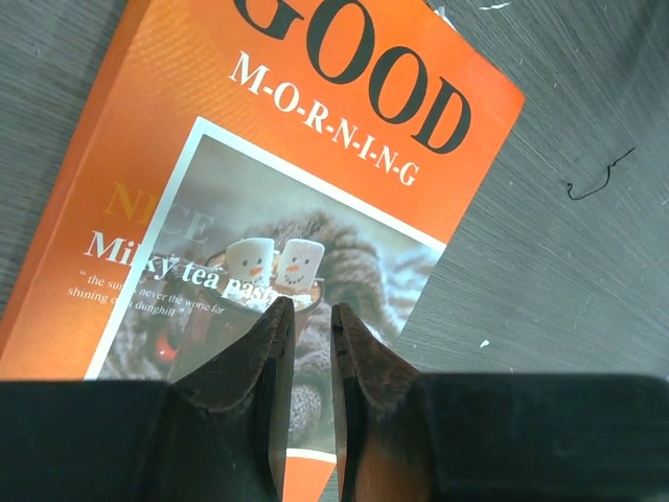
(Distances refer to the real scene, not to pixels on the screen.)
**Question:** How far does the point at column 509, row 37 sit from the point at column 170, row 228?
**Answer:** ~23 centimetres

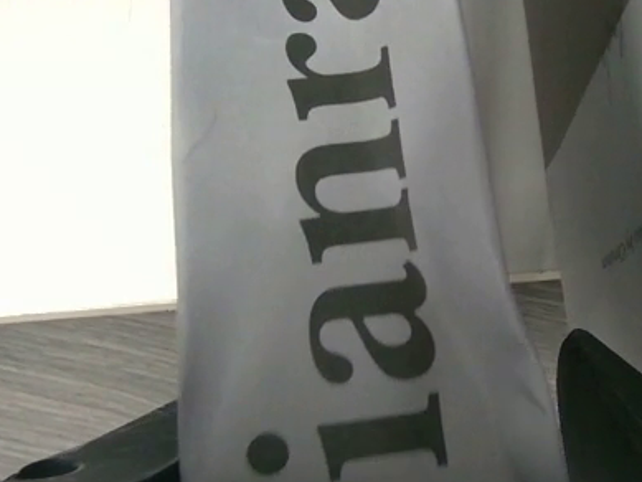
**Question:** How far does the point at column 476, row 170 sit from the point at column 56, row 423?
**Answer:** ~27 centimetres

